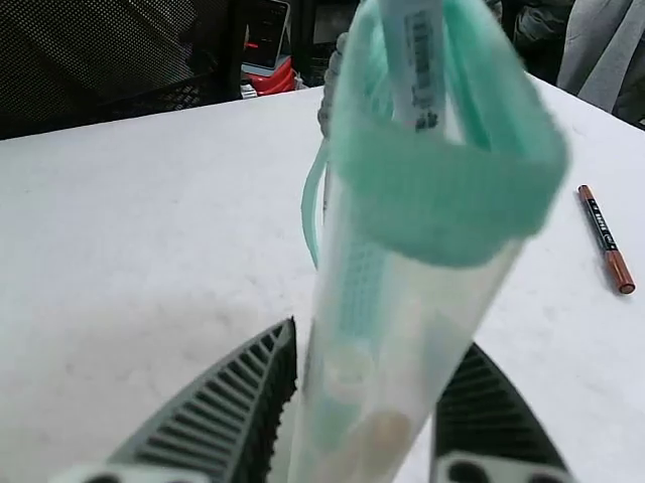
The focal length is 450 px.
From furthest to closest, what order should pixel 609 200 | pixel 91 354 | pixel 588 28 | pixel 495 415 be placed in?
pixel 588 28 → pixel 609 200 → pixel 91 354 → pixel 495 415

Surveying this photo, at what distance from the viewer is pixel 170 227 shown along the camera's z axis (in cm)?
34.5

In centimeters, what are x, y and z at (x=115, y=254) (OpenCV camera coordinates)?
(-14.8, 0.6, 32.4)

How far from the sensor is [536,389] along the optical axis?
0.26 m

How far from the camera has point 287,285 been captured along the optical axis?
309mm

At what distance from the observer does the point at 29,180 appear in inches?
14.95

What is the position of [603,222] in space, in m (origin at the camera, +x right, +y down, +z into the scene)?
(0.219, -0.018, 0.360)

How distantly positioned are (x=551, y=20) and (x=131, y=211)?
3.805 ft

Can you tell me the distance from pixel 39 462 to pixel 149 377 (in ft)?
0.21

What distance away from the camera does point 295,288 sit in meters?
0.31

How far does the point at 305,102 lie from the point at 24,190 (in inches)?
10.97

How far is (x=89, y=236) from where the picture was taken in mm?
335

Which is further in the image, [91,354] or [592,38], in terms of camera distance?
[592,38]

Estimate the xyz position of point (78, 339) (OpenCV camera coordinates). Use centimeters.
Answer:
(-14.7, 5.6, 27.3)

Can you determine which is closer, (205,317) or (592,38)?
(205,317)

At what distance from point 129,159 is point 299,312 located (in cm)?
22.8

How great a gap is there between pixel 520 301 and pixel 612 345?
0.06 m

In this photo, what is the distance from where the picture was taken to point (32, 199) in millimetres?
362

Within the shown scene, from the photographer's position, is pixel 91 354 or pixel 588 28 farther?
pixel 588 28

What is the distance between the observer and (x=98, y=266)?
0.31m

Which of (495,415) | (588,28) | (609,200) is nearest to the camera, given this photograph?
(495,415)

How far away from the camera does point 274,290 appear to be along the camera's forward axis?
0.30 m

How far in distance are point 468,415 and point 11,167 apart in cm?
43.4
